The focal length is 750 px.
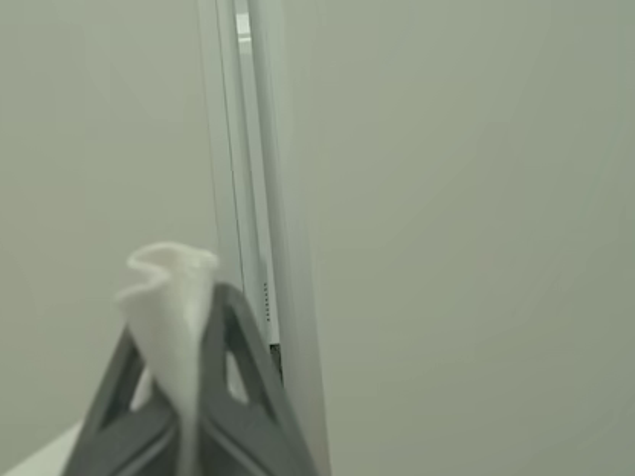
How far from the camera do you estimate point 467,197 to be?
0.660 m

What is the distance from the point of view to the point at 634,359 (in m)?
0.640

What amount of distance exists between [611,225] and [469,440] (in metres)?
0.206

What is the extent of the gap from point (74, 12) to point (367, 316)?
39.4 cm

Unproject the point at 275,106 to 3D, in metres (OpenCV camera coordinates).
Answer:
(-0.039, -0.117, 0.673)

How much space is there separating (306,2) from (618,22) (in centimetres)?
26.0

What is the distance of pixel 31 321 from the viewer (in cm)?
65.4

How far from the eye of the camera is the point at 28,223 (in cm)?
66.7

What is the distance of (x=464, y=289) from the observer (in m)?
0.649

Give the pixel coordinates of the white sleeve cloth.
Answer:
(165,281)

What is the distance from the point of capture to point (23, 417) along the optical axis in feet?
2.108

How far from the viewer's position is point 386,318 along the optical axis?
64.9cm

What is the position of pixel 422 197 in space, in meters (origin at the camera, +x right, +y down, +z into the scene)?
(0.085, -0.034, 0.662)

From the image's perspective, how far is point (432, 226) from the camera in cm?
65.8

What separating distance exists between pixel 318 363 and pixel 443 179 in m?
0.188
